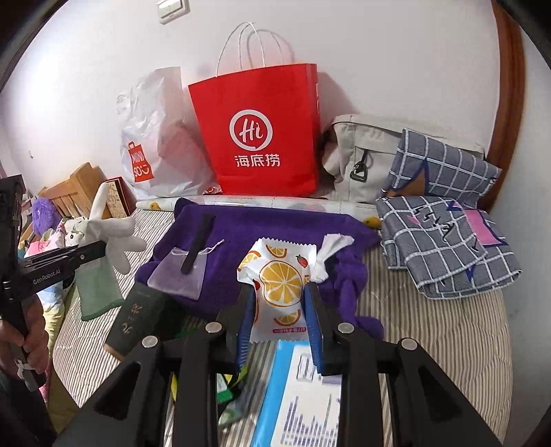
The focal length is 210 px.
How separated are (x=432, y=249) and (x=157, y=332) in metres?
0.396

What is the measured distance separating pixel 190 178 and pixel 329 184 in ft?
1.059

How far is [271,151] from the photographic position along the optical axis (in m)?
0.380

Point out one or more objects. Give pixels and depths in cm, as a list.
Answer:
- orange-print packet (277, 282): 10.8 cm
- purple towel (262, 227): 38.5 cm
- knotted white cloth (329, 254): 29.9 cm
- small organza pouch (179, 272): 32.9 cm

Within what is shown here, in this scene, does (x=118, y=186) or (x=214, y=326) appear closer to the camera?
(x=214, y=326)

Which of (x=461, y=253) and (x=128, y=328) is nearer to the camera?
(x=128, y=328)

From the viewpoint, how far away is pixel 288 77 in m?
0.274

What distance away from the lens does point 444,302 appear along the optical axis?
0.806 feet

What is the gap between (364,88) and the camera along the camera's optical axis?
1.124ft

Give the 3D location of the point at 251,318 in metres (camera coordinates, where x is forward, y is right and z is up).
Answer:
(0.089, -0.013, -0.038)

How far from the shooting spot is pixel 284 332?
10.8cm

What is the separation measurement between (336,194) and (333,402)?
399 mm

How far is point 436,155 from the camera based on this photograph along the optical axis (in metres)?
0.261

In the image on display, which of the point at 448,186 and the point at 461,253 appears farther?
the point at 448,186

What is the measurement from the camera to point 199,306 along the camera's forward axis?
0.842 ft

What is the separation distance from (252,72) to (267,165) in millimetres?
188

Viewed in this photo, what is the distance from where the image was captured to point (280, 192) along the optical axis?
17.47 inches

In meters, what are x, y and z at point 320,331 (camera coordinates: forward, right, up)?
(0.073, 0.015, -0.037)
